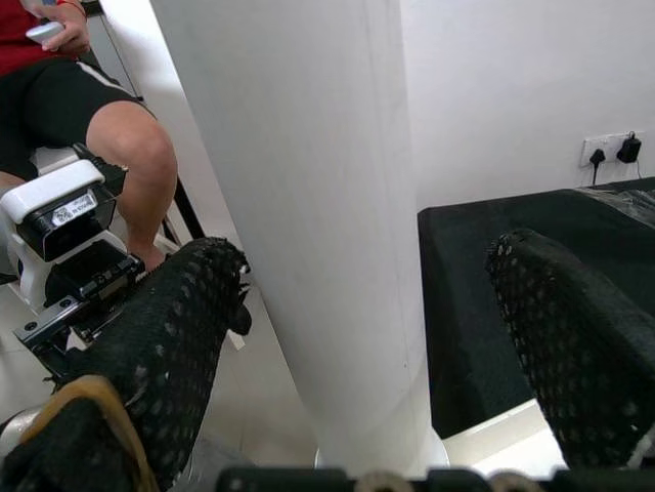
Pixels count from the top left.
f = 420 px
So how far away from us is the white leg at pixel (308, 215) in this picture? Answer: Close to 0.075 m.
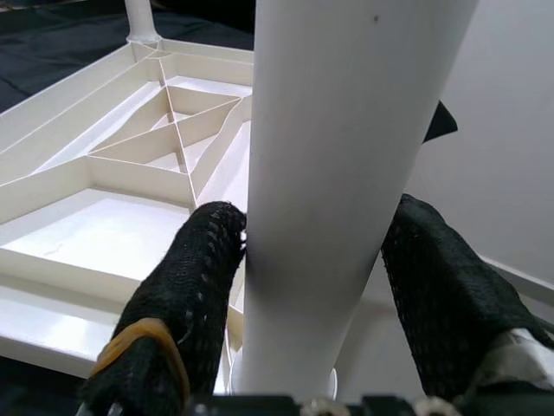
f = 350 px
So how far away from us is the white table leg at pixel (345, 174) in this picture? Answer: Close to 0.067 m.
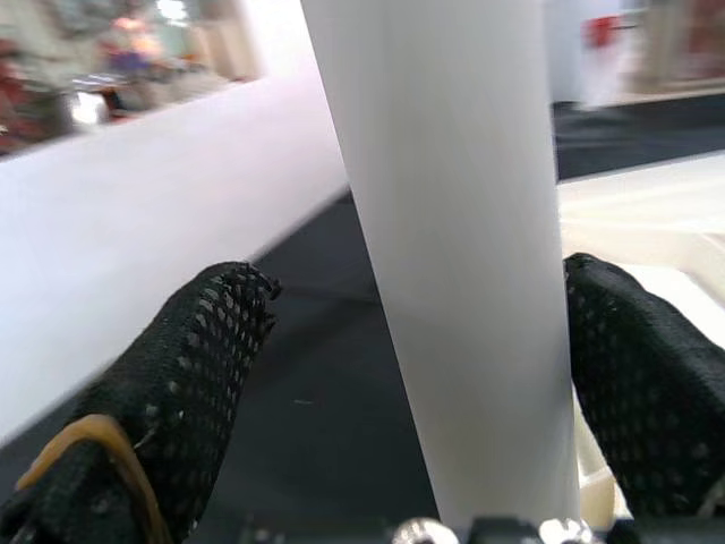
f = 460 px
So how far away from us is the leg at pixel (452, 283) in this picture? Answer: Close to 0.073 m.
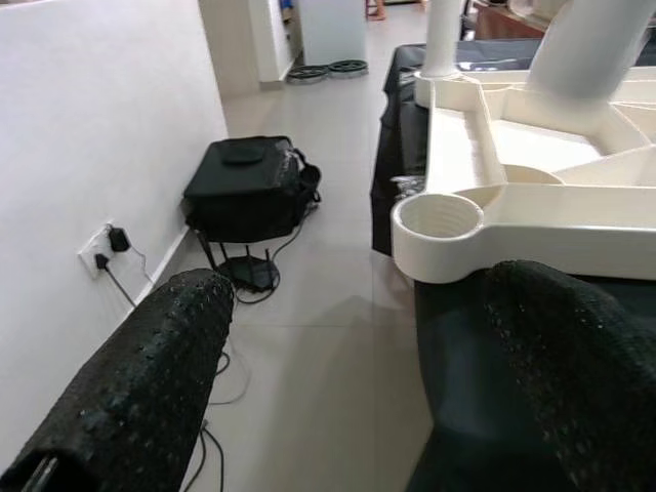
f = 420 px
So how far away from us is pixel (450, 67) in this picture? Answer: Close to 0.593 m.
